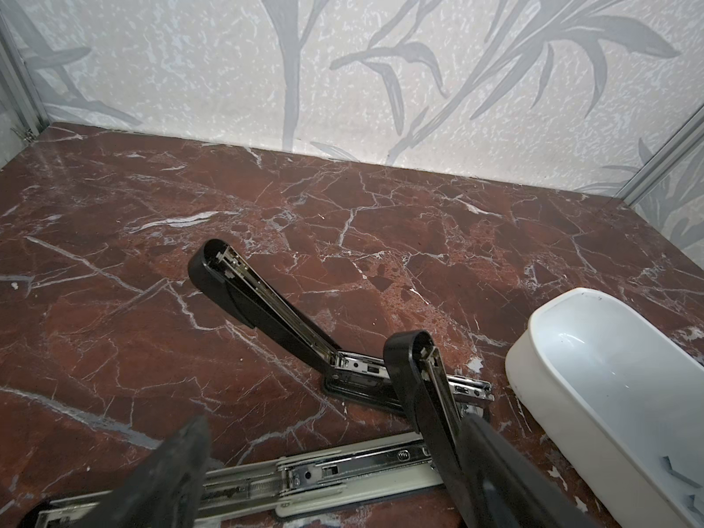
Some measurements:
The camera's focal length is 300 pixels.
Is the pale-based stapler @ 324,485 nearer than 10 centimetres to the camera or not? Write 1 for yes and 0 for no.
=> 0
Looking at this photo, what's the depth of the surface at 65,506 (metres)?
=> About 0.159 metres
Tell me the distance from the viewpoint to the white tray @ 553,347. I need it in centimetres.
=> About 36.7 centimetres
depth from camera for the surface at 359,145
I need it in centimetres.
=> About 56.8 centimetres
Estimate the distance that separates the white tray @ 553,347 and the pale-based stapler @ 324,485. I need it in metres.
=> About 0.310 metres
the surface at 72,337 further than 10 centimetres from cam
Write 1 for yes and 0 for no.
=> 1
